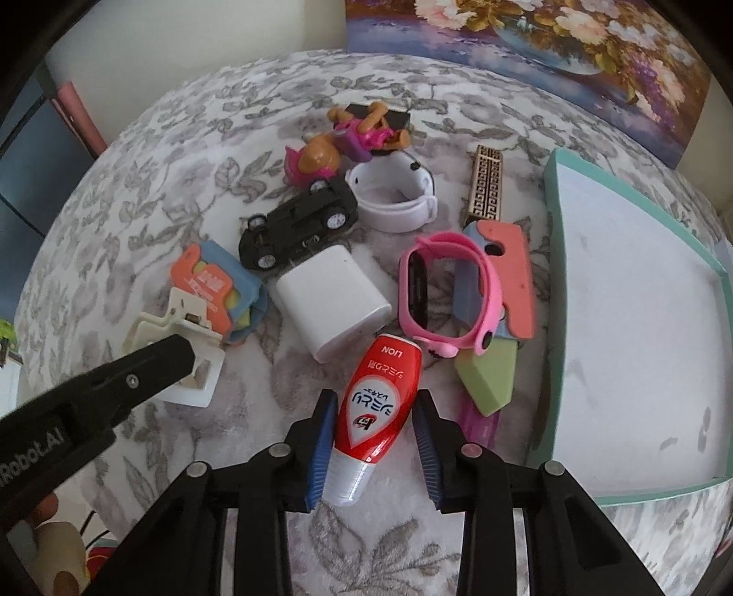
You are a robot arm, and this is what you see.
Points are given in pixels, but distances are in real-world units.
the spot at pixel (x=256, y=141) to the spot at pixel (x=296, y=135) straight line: 42 mm
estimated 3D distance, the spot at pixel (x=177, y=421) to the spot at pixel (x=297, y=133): 252 mm
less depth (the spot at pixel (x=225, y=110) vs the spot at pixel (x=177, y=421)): the spot at pixel (x=177, y=421)
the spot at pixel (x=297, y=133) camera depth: 211 mm
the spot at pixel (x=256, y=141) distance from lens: 212 mm
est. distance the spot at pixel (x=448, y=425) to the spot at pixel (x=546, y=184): 193 mm
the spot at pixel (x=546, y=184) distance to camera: 165 mm
